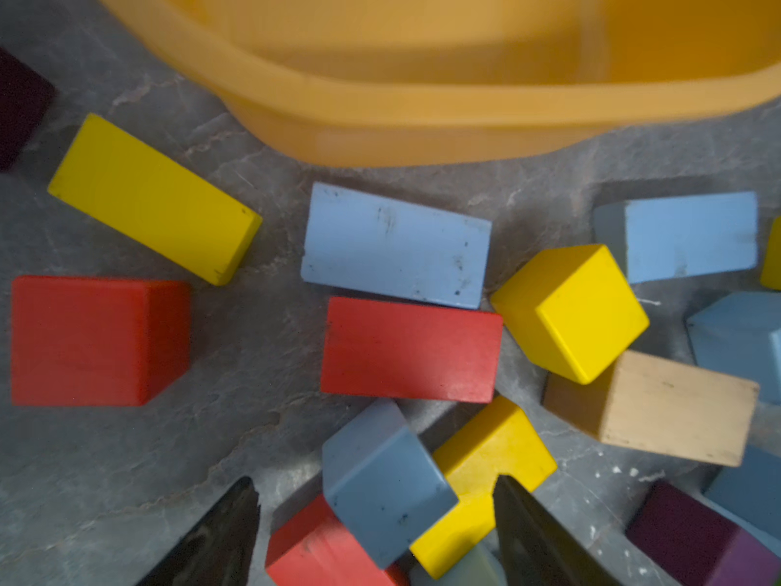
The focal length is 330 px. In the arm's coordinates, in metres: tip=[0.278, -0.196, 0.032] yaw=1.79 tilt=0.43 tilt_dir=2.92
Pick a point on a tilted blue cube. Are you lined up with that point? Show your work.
Tilted blue cube: at (380, 482)
Where the gripper would land: (375, 480)
Gap right in the image ≈ 0.001 m
Gap up in the image ≈ 0.001 m
Image right, in the arm's axes = (cos(yaw), sin(yaw)) = (cos(1.79), sin(1.79)) = (-0.217, 0.976)
Image up, in the arm's axes = (-sin(yaw), cos(yaw)) = (-0.976, -0.217)
Move = gap right × image right + gap up × image up = 0.001 × (-0.217, 0.976) + 0.001 × (-0.976, -0.217) = (-0.001, 0.001) m
Target = tip + move = (0.278, -0.196) + (-0.001, 0.001) = (0.277, -0.195) m
Distance to move = √((-0.001)² + 0.001²) = 0.001 m
Lined up (within 0.02 m)? 0.001 < 0.02, so yes
